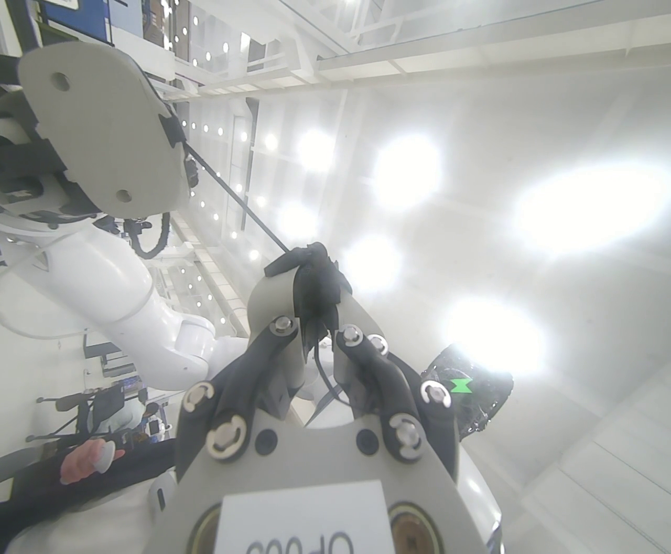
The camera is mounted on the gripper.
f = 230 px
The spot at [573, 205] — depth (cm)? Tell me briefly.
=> Along the camera's viewing axis, the spot at [573, 205] is 330.8 cm out.
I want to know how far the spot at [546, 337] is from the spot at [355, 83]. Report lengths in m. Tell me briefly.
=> The real-world distance between the spot at [546, 337] and the spot at [355, 83] is approximately 5.613 m.
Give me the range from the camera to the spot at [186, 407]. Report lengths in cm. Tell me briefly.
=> From where the picture was taken, the spot at [186, 407] is about 6.9 cm away.
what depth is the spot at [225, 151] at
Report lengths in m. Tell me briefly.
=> From the lens, the spot at [225, 151] is about 6.208 m away.
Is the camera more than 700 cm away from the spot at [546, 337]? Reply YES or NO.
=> NO
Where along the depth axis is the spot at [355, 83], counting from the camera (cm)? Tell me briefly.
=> The distance from the camera to the spot at [355, 83] is 451.5 cm.
